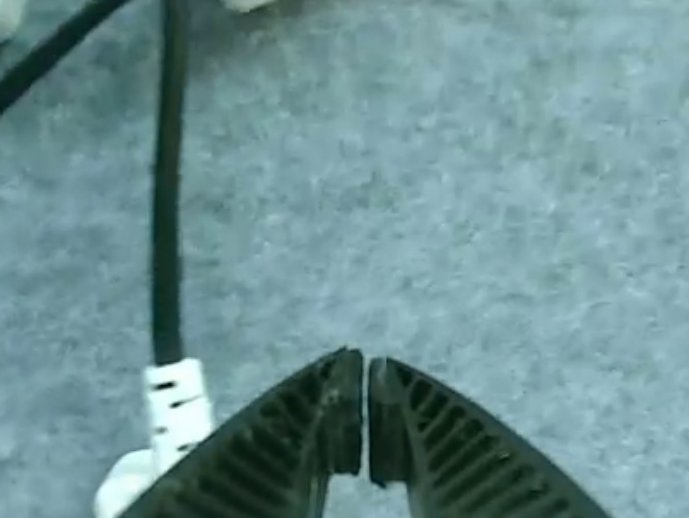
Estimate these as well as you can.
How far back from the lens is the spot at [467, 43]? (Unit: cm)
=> around 16.8 centimetres
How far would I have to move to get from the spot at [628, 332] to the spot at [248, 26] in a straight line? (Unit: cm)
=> around 11.0 centimetres
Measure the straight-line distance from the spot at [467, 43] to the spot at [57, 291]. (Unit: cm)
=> around 10.0 centimetres
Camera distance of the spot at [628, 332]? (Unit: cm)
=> around 17.6 centimetres
